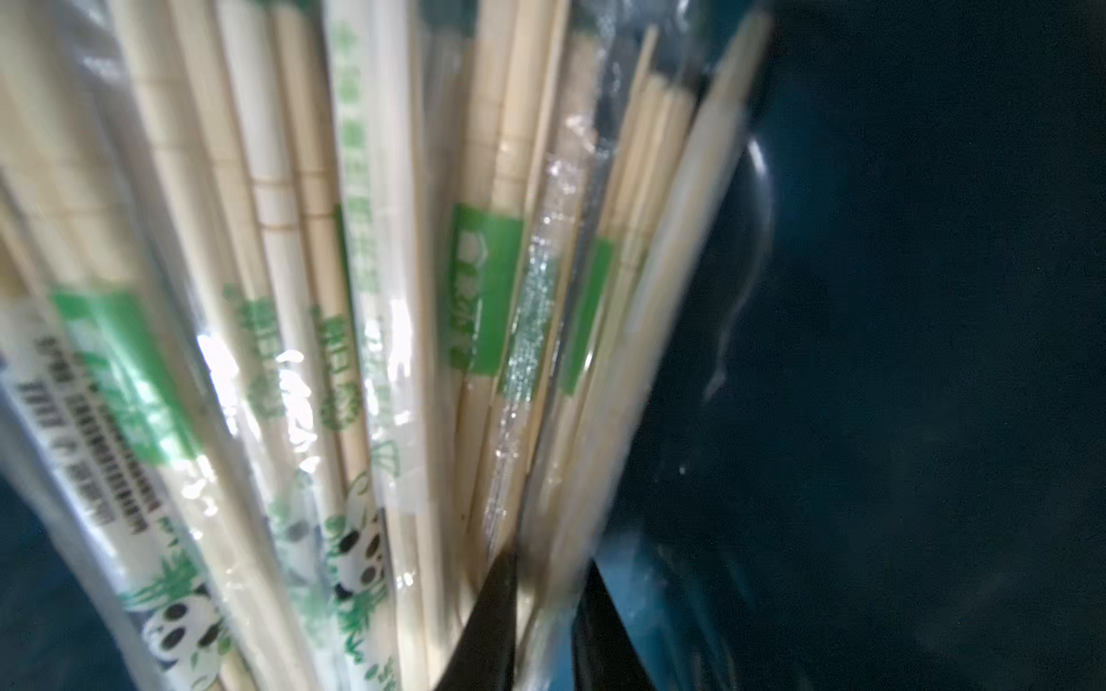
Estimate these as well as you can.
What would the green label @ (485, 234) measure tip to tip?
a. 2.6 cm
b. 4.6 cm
a. 2.6 cm
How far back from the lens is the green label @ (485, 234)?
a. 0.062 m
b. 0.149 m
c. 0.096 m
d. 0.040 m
a. 0.062 m
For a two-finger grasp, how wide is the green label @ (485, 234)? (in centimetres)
1.0 cm
